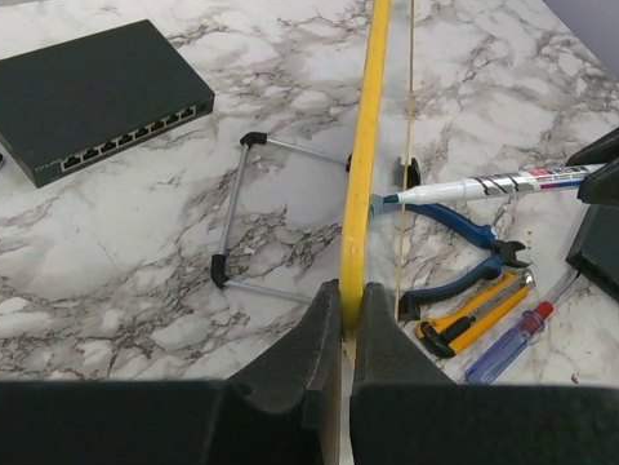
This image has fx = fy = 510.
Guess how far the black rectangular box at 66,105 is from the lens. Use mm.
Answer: 392 mm
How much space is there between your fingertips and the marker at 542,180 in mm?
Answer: 115 mm
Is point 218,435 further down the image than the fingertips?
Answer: yes
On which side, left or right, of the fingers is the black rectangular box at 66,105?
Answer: left
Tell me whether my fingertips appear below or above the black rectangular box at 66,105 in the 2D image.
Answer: below
